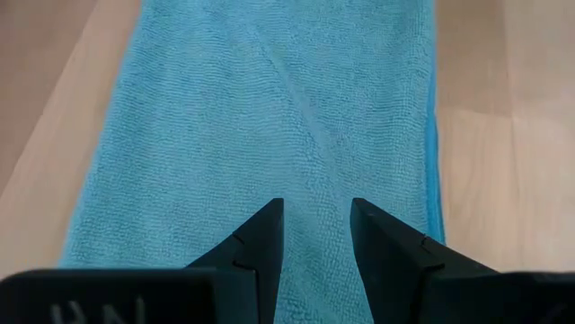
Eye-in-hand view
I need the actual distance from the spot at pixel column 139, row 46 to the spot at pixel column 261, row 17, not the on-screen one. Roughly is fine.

Around 3 in

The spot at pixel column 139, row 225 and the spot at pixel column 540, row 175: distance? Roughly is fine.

Around 9 in

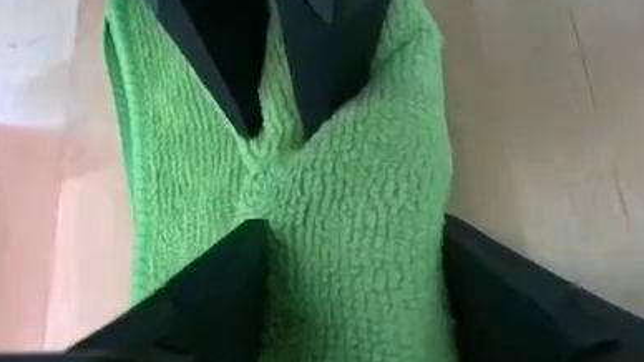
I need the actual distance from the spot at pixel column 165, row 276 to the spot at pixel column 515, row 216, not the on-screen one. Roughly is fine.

Around 3 in

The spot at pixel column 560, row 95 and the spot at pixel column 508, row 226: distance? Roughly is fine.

Around 1 in

